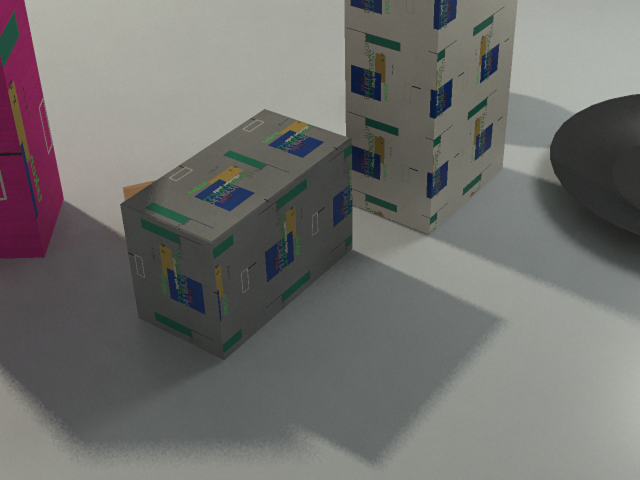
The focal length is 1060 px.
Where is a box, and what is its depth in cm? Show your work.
Pixel: (240, 230)
Edges: (138, 311), (340, 135)
Apparent size = sqrt((340 - 138)**2 + (311 - 135)**2) = 268 px
Physical size ~ 14.8 cm
Distance = focal length * physical size / apparent size = 1060 * 14.8 / 268 = 58.5 cm
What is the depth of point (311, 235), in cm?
59.3
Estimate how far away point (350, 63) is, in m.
0.619
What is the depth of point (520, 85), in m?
0.803
